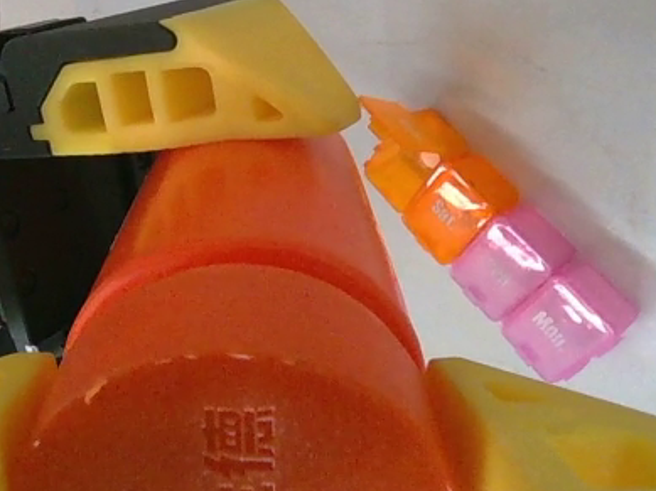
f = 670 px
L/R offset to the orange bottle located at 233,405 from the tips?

1 mm left

